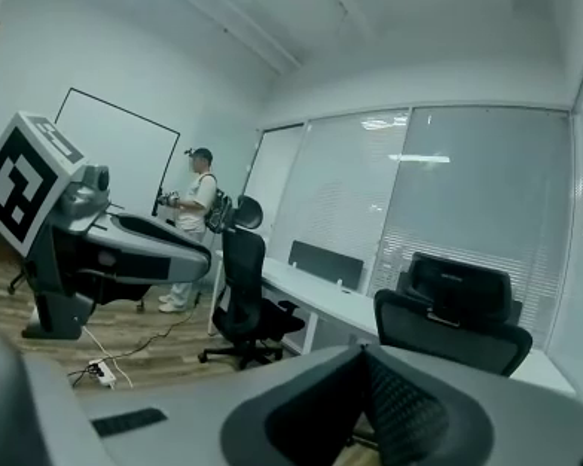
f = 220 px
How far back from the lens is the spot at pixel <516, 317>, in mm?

Approx. 827 mm

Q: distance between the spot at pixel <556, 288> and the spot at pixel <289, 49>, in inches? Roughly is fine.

Approx. 162 in

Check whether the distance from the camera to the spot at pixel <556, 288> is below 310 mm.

No

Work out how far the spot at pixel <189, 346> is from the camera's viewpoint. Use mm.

Approx. 1811 mm

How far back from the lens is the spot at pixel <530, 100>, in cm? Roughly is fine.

Approx. 90 cm

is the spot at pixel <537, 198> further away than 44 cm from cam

Yes

